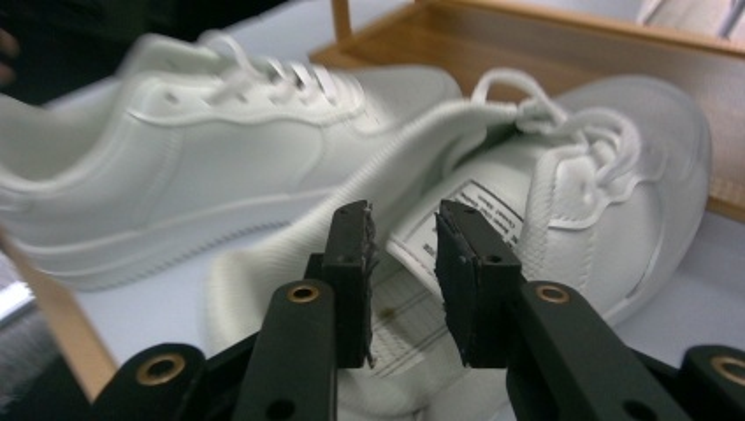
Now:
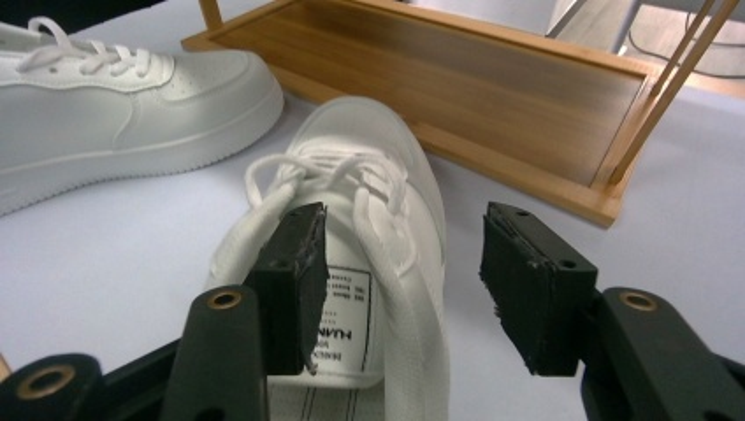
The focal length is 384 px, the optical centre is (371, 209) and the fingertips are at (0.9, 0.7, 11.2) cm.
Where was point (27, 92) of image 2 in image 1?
[216, 127]
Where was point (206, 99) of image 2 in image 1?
[402, 129]
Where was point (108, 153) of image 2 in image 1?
[283, 197]
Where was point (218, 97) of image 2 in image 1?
[415, 127]
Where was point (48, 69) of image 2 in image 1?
[238, 98]
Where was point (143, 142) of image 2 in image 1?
[322, 184]
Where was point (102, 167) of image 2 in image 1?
[271, 213]
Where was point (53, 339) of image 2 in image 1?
out of view
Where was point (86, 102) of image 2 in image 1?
[274, 138]
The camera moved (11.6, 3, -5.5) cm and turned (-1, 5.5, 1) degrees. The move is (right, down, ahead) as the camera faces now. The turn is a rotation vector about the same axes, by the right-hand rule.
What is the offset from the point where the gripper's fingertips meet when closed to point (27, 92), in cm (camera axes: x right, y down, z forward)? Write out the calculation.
Match in image 1: (216, 127)
Lens distortion: small
Without the rotation = (216, 127) rotated by (1, -5.5, -1) degrees = (169, 119)
Shift in x = 169 - 27 = 142 px
Pixels from centre = 169 - 371 = -202 px
Depth = (focal length × move right - pixels from centre × move ahead) / shift = (384 × 11.6 - (-202) × (-5.5)) / 142 = (4454.4 - 1111) / 142 = 3343.4 / 142 = 23.5 cm
Right of the camera ≈ -21.3 cm
Down from the camera ≈ -7.3 cm
Offset = (right, down, depth) - fingertips = (-21.3, -7.3, 23.5) - (0.9, 0.7, 11.2) = (-22.2, -8.0, 12.3) cm
Would closing now pinch that exact spot? no
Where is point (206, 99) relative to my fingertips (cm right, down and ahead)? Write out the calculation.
Match in image 1: (402, 129)
Lens distortion: small
Without the rotation = (402, 129) rotated by (1, -5.5, -1) degrees = (364, 122)
Shift in x = 364 - 206 = 158 px
Pixels from centre = 364 - 371 = -7 px
Depth = (focal length × move right - pixels from centre × move ahead) / shift = (384 × 11.6 - (-7) × (-5.5)) / 158 = (4454.4 - 38.5) / 158 = 4415.9 / 158 = 27.9 cm
Right of the camera ≈ -12.1 cm
Down from the camera ≈ -8.1 cm
Offset = (right, down, depth) - fingertips = (-12.1, -8.1, 27.9) - (0.9, 0.7, 11.2) = (-13.0, -8.8, 16.7) cm
Would closing now pinch that exact spot? no
